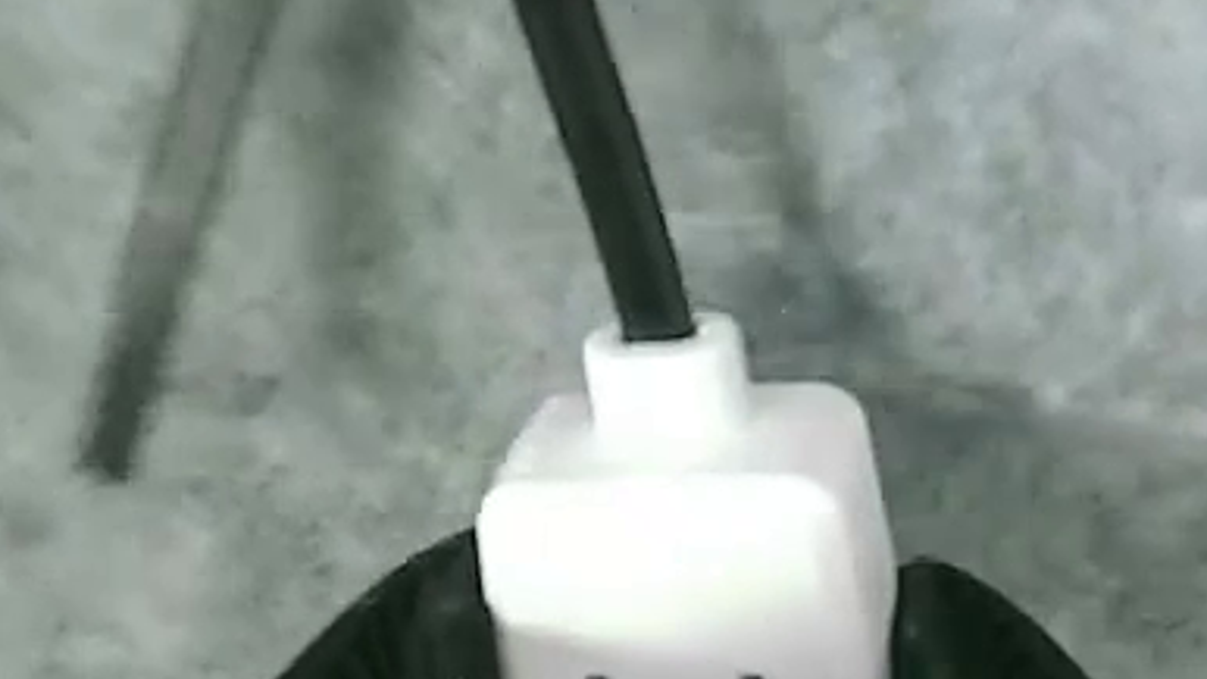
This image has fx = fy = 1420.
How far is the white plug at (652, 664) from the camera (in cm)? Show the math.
Actual size ~ 3.1 cm
Opposite edges: (508, 678), (885, 644)
Size in the image = sqrt((885 - 508)**2 + (678 - 644)**2) = 379 px
Depth = focal length * actual size / size in the image = 1420 * 3.1 / 379 = 11.6 cm
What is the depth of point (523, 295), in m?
0.133
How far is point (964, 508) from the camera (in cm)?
14.1
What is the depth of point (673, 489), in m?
0.107
